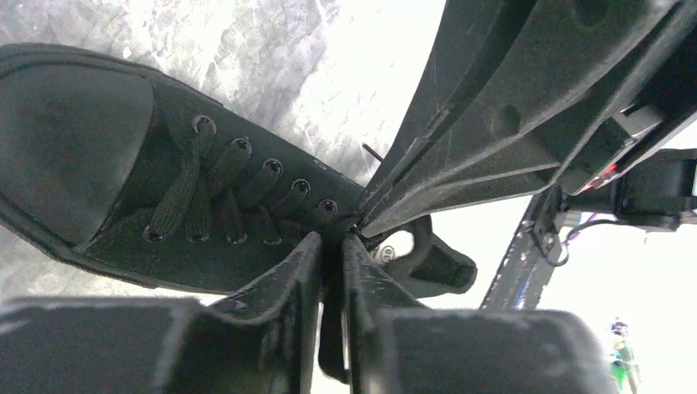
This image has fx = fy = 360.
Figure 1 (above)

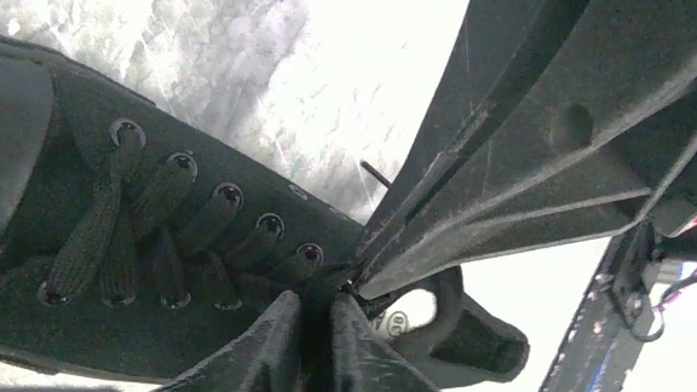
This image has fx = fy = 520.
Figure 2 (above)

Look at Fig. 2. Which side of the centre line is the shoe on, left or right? left
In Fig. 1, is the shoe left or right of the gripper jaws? left
